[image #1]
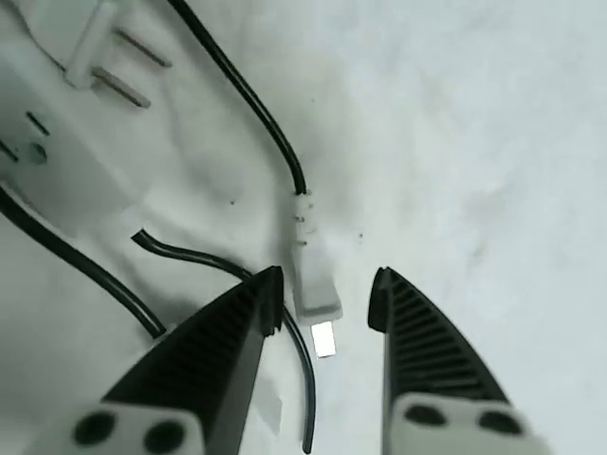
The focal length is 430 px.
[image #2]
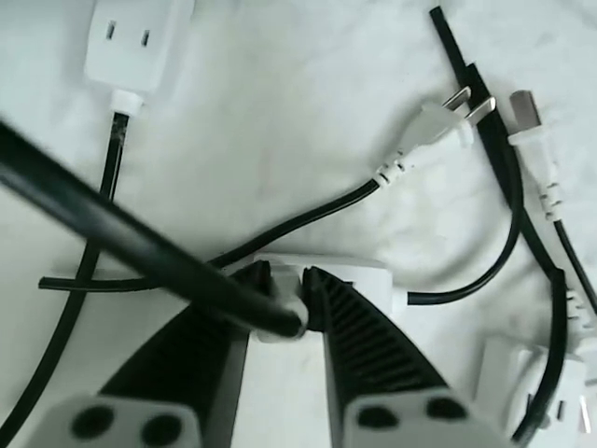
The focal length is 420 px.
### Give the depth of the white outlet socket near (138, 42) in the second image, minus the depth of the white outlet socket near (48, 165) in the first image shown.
0.047 meters

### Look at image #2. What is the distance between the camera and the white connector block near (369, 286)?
0.155 meters

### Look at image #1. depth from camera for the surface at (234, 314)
0.111 meters

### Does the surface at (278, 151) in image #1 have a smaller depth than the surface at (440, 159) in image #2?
Yep

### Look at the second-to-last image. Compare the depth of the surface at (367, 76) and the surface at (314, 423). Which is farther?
The surface at (314, 423)

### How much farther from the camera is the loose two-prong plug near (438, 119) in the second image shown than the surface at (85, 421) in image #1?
0.097 meters

